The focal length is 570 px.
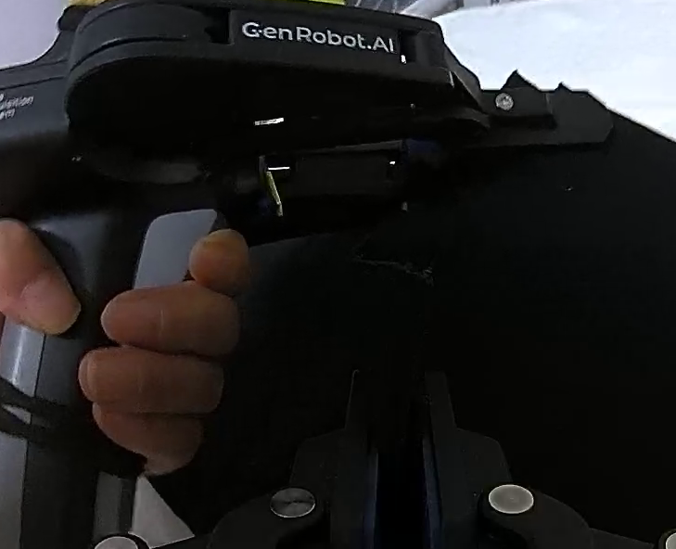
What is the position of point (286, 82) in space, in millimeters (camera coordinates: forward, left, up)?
(100, 10, 35)

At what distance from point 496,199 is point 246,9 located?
11.2cm

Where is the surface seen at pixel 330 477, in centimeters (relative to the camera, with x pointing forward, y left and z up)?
(8.5, 0.2, -3.2)

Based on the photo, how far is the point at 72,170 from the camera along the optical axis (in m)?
0.109

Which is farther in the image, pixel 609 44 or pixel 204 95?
pixel 609 44

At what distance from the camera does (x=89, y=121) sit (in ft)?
0.329

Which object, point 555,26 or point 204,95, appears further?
point 555,26

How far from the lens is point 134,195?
12.3 centimetres

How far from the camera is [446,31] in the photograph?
1.746ft

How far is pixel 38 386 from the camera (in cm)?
12.1

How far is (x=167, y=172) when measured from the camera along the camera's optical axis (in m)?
0.117

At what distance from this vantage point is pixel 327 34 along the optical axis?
0.101m

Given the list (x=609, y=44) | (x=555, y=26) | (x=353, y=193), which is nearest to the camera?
(x=353, y=193)

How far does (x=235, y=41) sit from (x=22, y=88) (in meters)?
0.052

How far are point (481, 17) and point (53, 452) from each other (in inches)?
21.58

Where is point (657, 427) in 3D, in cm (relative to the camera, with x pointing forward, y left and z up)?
(11.9, -7.6, -3.8)

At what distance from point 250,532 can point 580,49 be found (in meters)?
0.407

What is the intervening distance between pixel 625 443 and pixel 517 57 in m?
0.367

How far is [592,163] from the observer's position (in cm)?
17.0

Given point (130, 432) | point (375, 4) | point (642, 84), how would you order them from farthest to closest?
point (375, 4) → point (642, 84) → point (130, 432)

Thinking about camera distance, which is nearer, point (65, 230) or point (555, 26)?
point (65, 230)

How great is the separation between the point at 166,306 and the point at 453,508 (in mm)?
79

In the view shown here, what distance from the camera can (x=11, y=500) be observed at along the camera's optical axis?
11.5cm
